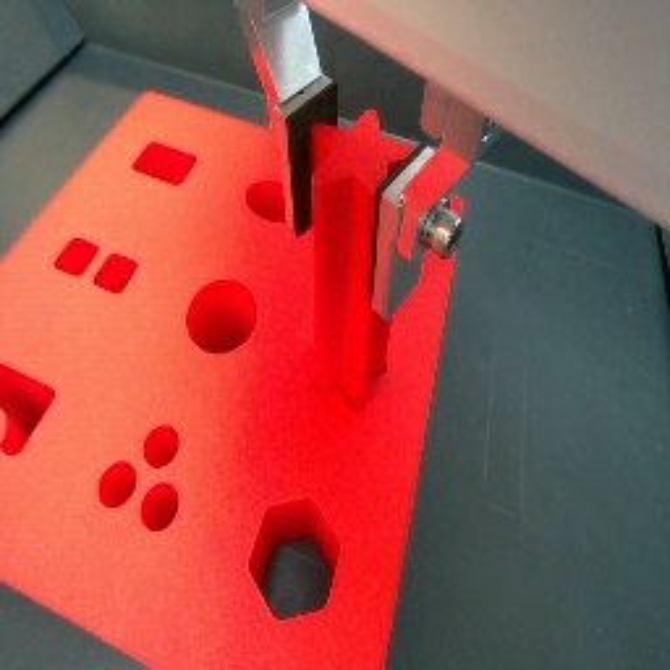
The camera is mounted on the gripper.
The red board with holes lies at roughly 0.171 m from the camera.
